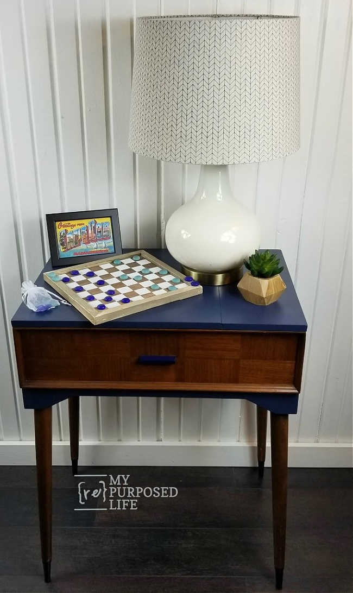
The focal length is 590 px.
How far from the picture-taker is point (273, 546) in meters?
1.54

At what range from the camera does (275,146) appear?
122 centimetres

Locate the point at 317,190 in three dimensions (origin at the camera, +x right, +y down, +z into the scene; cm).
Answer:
(38, -29, 161)

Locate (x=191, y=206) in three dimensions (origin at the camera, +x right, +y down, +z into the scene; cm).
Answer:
(4, -21, 140)

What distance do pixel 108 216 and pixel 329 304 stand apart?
2.30 ft

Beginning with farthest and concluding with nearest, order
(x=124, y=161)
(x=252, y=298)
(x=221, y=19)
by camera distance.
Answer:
(x=124, y=161) > (x=252, y=298) > (x=221, y=19)

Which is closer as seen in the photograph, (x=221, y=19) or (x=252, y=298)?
(x=221, y=19)

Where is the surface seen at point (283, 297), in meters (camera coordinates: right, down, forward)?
(0.25, 0.00, 1.39)

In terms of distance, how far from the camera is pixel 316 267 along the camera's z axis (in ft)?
5.59

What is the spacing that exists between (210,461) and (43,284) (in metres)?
0.88

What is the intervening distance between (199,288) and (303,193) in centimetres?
46

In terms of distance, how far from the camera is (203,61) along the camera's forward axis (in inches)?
44.7

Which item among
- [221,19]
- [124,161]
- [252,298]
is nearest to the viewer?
[221,19]

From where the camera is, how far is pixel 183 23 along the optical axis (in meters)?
1.12

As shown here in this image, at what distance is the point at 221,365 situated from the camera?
1338 mm

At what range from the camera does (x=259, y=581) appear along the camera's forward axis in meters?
1.56

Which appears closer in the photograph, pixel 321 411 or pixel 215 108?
pixel 215 108

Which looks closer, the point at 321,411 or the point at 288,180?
the point at 288,180

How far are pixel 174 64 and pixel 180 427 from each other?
115 cm

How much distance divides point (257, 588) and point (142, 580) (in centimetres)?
30

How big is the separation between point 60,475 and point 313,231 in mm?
1103

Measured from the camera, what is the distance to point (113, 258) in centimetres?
154

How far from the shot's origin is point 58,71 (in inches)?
58.8
